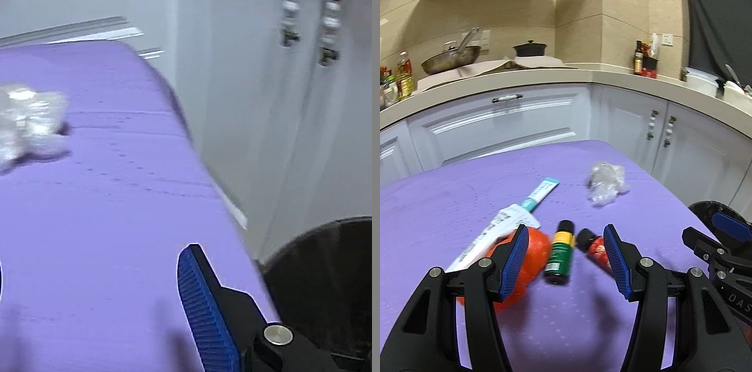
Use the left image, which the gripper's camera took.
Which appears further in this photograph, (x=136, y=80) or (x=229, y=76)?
(x=229, y=76)

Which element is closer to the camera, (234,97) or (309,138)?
(309,138)

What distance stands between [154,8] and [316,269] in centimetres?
68.9

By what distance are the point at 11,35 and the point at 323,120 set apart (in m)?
0.586

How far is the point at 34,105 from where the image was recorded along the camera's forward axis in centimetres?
22.3

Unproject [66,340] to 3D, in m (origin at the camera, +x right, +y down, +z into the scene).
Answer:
(-0.046, 0.065, 0.150)

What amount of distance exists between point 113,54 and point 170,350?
0.291 metres

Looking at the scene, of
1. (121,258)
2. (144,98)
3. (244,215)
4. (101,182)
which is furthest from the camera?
(244,215)

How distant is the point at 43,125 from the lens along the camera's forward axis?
8.89 inches

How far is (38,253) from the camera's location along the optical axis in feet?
0.594

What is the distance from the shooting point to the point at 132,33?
82.3 centimetres

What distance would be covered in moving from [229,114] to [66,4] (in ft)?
1.297

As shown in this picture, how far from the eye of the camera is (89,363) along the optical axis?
0.144 metres

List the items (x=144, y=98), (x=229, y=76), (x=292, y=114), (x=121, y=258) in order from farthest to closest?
(x=229, y=76) → (x=292, y=114) → (x=144, y=98) → (x=121, y=258)

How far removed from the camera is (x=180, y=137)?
10.49 inches

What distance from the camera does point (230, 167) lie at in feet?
2.833

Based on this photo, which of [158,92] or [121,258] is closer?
[121,258]

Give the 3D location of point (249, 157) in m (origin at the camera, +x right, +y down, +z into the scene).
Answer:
(0.128, -0.055, 0.787)

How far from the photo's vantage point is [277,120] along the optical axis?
0.673 metres

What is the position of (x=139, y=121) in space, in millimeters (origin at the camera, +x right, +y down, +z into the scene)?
(-32, -46, 276)

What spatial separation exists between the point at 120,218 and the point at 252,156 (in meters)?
0.601

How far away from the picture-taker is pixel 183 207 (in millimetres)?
216
